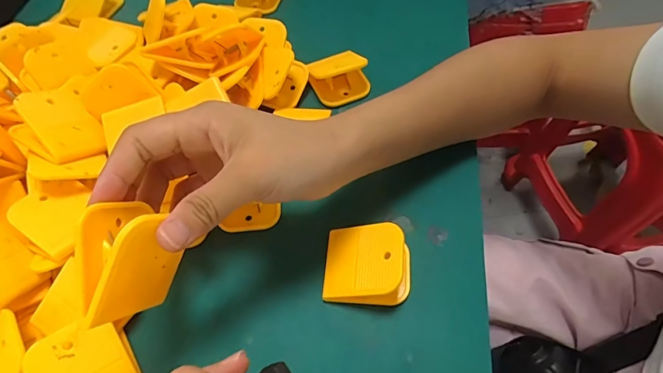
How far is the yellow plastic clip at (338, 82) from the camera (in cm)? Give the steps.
Opposite edges: (308, 82), (368, 61)
True size ≈ 5.3 cm
Size in pixels = √((368 − 308)² + (82 − 61)²) = 64 px
Focal length ≈ 400 px
Distance = focal length × true size / size in pixels = 400 × 5.3 / 64 = 33.1 cm
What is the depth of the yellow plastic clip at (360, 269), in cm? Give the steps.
Opposite edges: (325, 263), (408, 263)
True size ≈ 5.3 cm
Size in pixels = 408 − 325 = 83 px
Distance = focal length × true size / size in pixels = 400 × 5.3 / 83 = 25.5 cm
